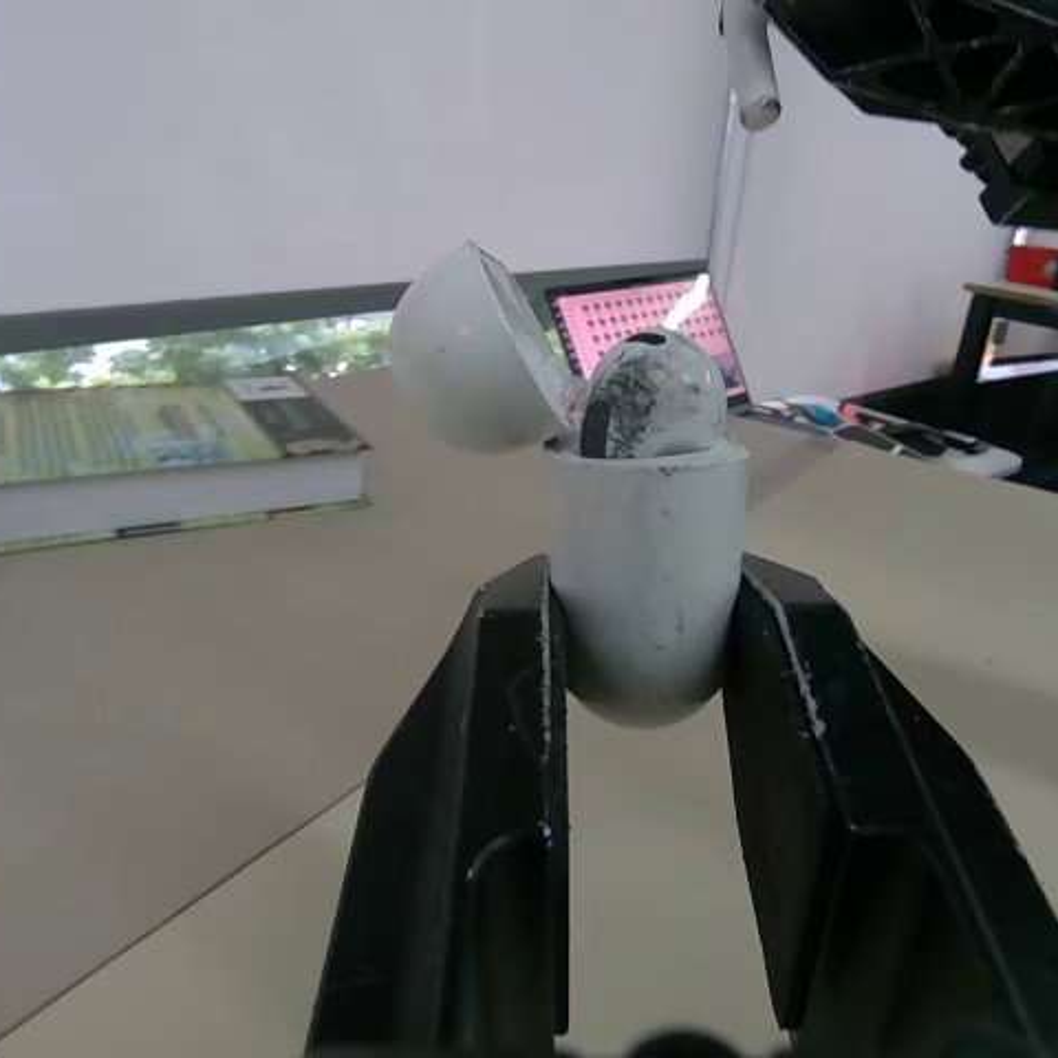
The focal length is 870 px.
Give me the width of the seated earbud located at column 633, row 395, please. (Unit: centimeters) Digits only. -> 1.3
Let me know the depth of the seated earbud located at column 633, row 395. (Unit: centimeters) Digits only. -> 8.0
